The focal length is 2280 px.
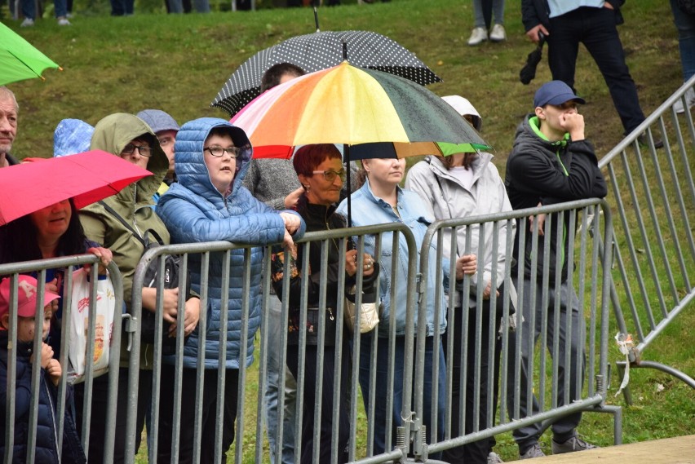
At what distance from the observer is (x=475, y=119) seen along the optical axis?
40.9 feet

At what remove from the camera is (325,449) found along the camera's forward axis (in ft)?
34.0

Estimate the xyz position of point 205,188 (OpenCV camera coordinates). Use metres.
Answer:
(-0.58, -0.18, 9.34)

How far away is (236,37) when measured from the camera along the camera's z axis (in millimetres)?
35375

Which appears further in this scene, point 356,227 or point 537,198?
point 537,198

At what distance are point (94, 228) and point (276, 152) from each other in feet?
6.31

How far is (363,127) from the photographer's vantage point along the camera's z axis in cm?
874

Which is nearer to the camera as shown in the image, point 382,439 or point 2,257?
point 2,257

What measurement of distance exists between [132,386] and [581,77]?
1915 cm

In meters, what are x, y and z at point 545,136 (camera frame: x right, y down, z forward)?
(1.09, -0.53, 12.53)

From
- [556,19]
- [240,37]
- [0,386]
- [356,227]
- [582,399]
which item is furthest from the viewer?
[240,37]

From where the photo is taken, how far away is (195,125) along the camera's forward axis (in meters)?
9.37

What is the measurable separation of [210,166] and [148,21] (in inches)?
1140

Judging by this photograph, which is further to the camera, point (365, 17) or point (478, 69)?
point (365, 17)

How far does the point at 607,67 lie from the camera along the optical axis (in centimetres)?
2047

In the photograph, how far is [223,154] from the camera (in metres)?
9.36

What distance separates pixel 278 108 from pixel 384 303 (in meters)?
1.23

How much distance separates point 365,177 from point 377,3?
1124 inches

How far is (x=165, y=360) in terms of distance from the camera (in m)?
9.00

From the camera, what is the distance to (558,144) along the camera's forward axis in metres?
12.4

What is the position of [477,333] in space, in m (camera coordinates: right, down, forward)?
(0.60, 0.47, 10.52)

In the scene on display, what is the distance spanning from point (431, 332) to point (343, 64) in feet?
5.56

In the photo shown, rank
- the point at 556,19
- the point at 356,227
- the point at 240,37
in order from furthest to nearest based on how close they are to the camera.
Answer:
the point at 240,37 → the point at 556,19 → the point at 356,227
